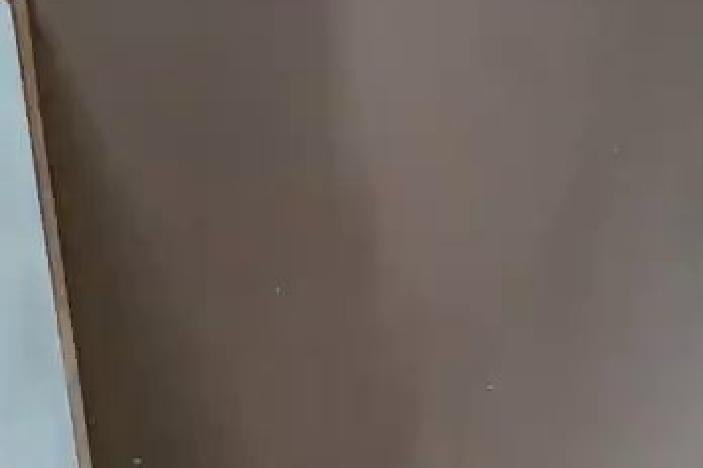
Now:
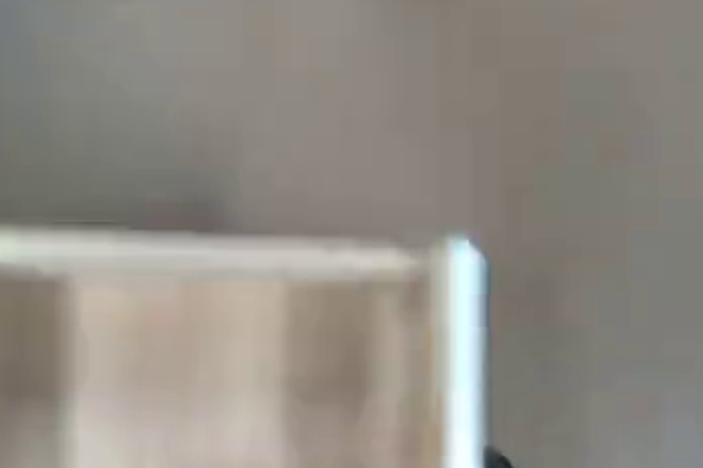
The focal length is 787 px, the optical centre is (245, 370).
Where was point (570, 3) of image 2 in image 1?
out of view
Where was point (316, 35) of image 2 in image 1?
out of view
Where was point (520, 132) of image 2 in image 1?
out of view
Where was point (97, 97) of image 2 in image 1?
out of view
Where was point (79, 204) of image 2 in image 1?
out of view
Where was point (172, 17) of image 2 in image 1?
out of view
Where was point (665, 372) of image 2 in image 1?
out of view
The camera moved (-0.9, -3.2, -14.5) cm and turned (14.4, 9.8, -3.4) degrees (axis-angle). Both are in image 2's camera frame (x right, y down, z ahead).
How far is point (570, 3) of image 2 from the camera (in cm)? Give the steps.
Same point in image 1: out of view, so can't triangulate
Depth by eye ≈ 43.9 cm
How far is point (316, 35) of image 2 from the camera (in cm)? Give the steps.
Same point in image 1: out of view, so can't triangulate
Depth by eye ≈ 43.7 cm
